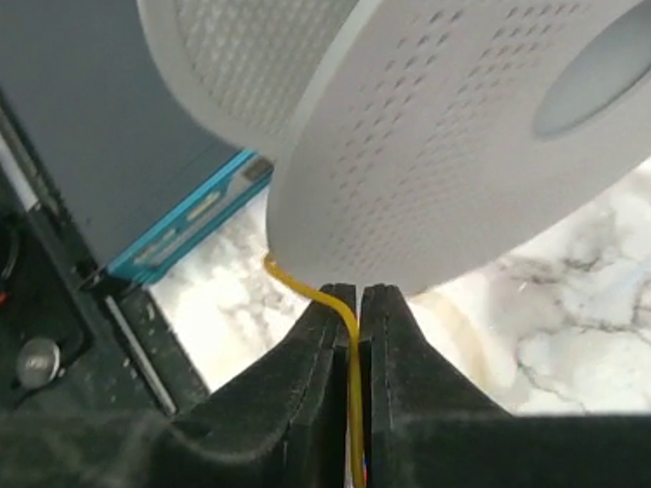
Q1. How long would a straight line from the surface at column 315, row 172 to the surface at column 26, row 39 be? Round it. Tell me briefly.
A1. Roughly 16 inches.

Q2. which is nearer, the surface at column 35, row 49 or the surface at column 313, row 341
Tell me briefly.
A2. The surface at column 313, row 341 is the nearer one.

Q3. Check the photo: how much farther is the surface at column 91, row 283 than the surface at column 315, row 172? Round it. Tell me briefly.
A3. Just about 11 inches.

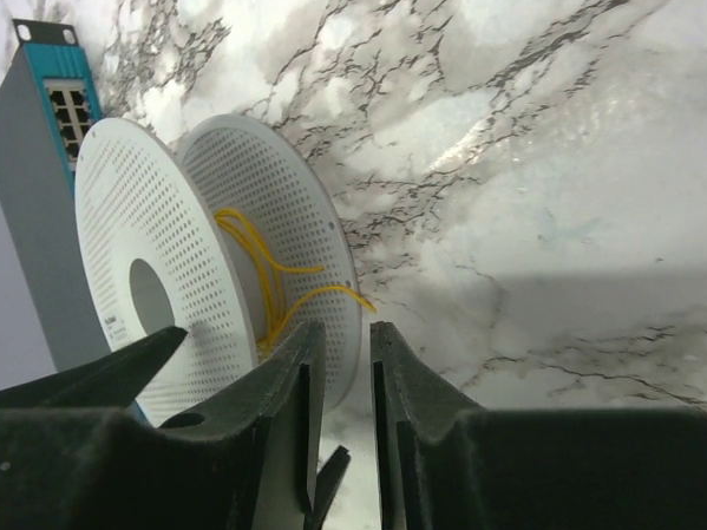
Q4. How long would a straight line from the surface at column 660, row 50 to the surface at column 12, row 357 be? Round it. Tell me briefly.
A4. Roughly 32 inches.

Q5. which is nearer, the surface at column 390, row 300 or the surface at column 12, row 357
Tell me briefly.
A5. The surface at column 390, row 300 is the nearer one.

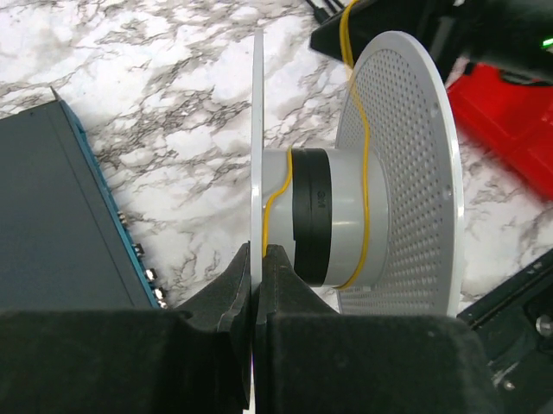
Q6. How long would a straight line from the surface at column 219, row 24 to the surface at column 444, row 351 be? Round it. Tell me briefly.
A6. Roughly 21 inches.

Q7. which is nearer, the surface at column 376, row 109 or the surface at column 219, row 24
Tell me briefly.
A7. The surface at column 376, row 109 is the nearer one.

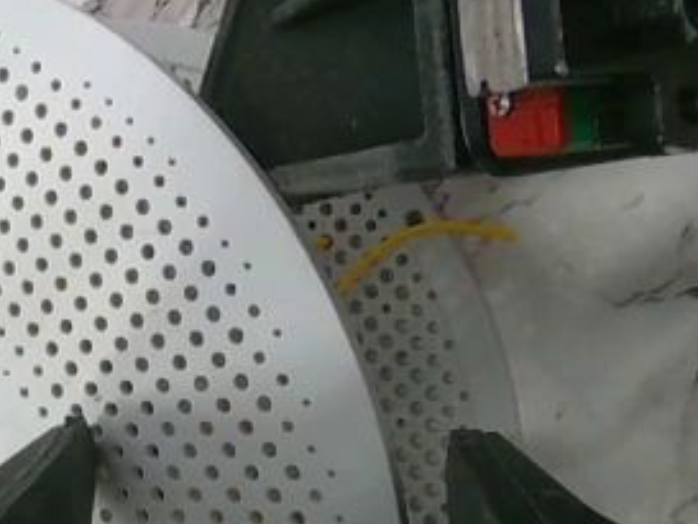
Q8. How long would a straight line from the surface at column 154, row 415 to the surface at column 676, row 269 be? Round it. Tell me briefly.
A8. Roughly 4 inches.

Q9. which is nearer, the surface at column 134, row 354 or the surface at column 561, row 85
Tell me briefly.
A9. The surface at column 561, row 85 is the nearer one.

